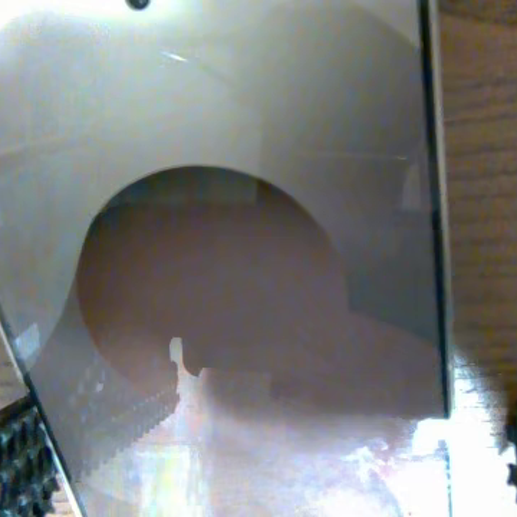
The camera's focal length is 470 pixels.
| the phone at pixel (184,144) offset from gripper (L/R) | left by 1.8 centimetres |
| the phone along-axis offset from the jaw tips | 0.8 centimetres |
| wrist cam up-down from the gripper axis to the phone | up by 5.5 centimetres |
